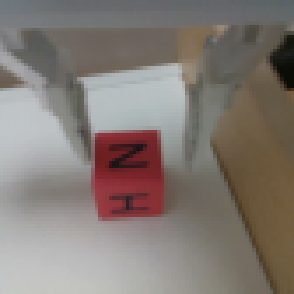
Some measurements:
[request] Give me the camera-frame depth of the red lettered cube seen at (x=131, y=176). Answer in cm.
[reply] I'd say 17.9 cm.
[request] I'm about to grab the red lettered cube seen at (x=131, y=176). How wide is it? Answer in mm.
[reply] I'd say 32 mm.
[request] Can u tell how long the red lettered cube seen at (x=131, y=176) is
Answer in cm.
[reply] I'd put the red lettered cube seen at (x=131, y=176) at 4.5 cm.
